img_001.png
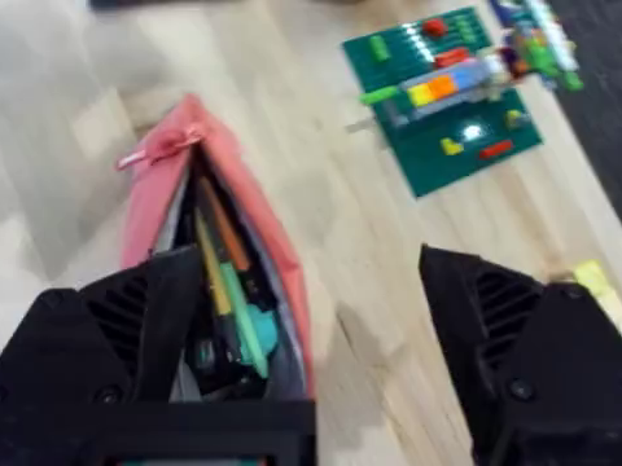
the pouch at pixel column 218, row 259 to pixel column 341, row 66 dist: 21.9 centimeters
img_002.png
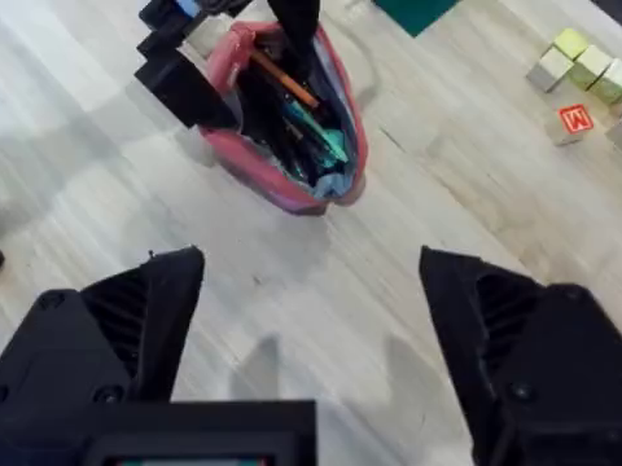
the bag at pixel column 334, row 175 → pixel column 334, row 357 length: 17.6 centimeters
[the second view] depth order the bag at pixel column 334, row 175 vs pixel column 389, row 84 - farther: Pixel column 389, row 84
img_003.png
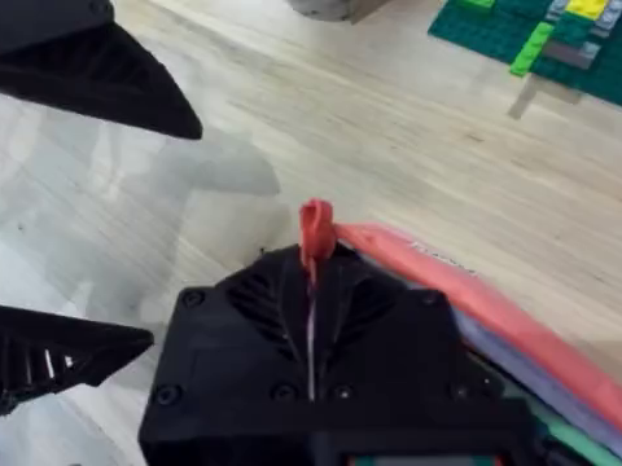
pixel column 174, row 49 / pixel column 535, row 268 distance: 31.0 centimeters
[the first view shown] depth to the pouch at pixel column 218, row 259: 32.8 centimeters
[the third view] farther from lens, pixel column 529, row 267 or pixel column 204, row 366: Pixel column 529, row 267
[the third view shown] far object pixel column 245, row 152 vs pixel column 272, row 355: Pixel column 245, row 152
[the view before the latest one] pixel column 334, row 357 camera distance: 45.5 centimeters
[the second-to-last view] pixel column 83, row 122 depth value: 50.7 centimeters
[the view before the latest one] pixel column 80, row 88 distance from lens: 51.7 centimeters
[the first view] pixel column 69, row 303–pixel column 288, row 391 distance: 20.2 centimeters
